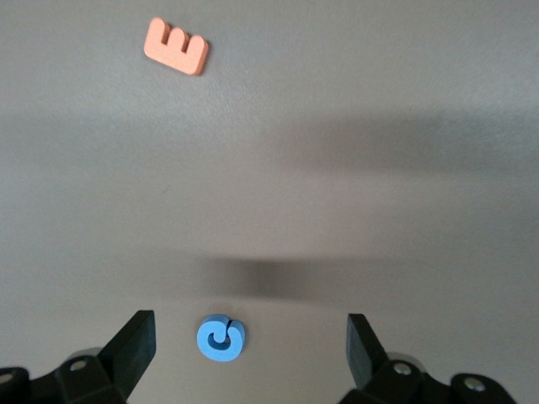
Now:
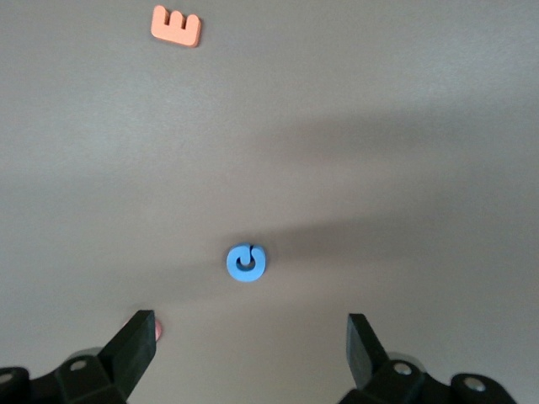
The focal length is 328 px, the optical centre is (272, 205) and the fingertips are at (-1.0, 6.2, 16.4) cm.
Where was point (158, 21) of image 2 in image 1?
[154, 38]
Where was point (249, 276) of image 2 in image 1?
[223, 356]
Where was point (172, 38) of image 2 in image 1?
[168, 61]
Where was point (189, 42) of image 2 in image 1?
[190, 69]
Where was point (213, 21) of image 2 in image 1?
[223, 44]
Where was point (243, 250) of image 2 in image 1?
[219, 326]
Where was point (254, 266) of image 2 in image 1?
[229, 346]
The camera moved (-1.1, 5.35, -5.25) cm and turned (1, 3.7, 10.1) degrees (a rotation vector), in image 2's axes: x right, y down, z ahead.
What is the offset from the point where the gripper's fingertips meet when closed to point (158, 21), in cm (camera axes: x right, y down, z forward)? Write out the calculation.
Same point in image 1: (154, 38)
Lens distortion: small
Without the rotation = (154, 38) rotated by (-1, -3.7, -10.1) degrees = (103, 66)
Shift in x = 103 − 158 = -55 px
Pixels from centre = 103 − 272 = -169 px
Depth = (focal length × move right − pixels from centre × move ahead) ÷ shift = (328 × (-1.1) − (-169) × (-5.25)) ÷ (-55) = (-360.8 − 887.25) ÷ (-55) = -1248.05 ÷ (-55) = 22.7 cm
Right of the camera ≈ -8.0 cm
Down from the camera ≈ -12.9 cm
Offset = (right, down, depth) − fingertips = (-8.0, -12.9, 22.7) − (-1.0, 6.2, 16.4) = (-7.0, -19.1, 6.3) cm
Would the fingertips close on that exact spot? no
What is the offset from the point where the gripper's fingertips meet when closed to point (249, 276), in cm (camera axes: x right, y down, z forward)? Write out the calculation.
Same point in image 1: (223, 356)
Lens distortion: small
Without the rotation = (223, 356) rotated by (-1, -3.7, -10.1) degrees = (229, 373)
Shift in y = 373 − 276 = 97 px
Pixels from centre = 373 − 205 = 168 px
Depth = (focal length × move down − pixels from centre × move ahead) ÷ shift = (328 × 5.35 − 168 × (-5.25)) ÷ 97 = (1754.8 − (-882)) ÷ 97 = 2636.8 ÷ 97 = 27.2 cm
Right of the camera = (x − centre x) × depth ÷ focal length = (249 − 272) × 27.2 ÷ 328 = -1.9 cm
Down from the camera = (y − centre y) × depth ÷ focal length = (276 − 205) × 27.2 ÷ 328 = 5.9 cm
Offset = (right, down, depth) − fingertips = (-1.9, 5.9, 27.2) − (-1.0, 6.2, 16.4) = (-0.9, -0.3, 10.8) cm
Would the fingertips close on that exact spot? no
